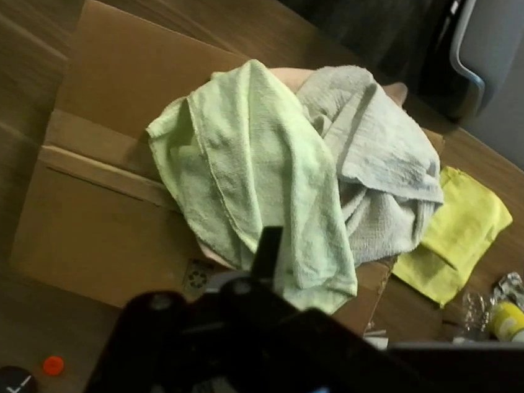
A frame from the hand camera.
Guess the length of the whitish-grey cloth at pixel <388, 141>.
Approx. 23.5 cm.
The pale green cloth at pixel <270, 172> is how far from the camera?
Approx. 48.2 cm.
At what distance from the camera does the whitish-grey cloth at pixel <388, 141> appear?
Approx. 49.0 cm.
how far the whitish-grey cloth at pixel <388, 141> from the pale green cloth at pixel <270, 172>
Approx. 13.1 cm.
